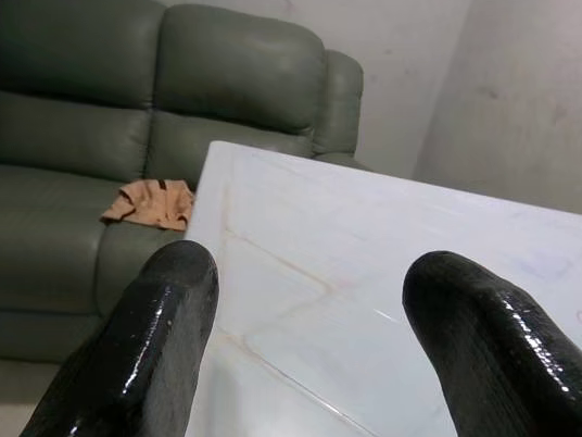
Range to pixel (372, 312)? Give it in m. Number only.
0.340
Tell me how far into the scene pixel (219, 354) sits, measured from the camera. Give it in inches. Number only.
10.1
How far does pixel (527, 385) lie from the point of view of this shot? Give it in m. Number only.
0.062
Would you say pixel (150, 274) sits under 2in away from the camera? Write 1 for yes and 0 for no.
0
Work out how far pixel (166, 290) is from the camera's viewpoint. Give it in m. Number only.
0.075
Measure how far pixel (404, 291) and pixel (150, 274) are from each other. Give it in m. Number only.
0.060
